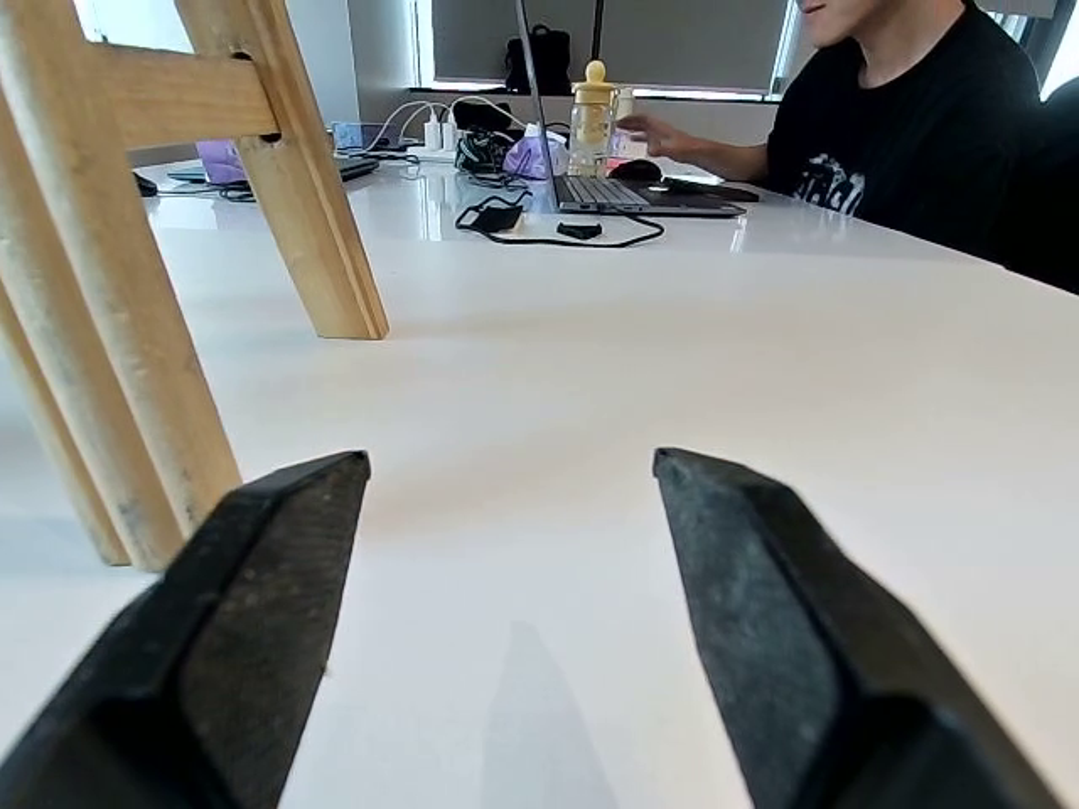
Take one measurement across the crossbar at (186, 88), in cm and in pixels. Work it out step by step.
Physical size: about 2.8 cm
Opposite edges: (186, 54), (186, 144)
Size in the image = 144 - 54 = 90 px
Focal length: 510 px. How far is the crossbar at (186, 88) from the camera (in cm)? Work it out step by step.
Distance from the camera = focal length * physical size / size in the image = 510 * 2.8 / 90 = 15.9 cm
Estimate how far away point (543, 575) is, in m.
0.141
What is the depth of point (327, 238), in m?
0.246
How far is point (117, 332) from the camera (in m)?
0.116
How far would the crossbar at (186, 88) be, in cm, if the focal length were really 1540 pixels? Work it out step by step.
Distance from the camera = focal length * physical size / size in the image = 1540 * 2.8 / 90 = 47.9 cm
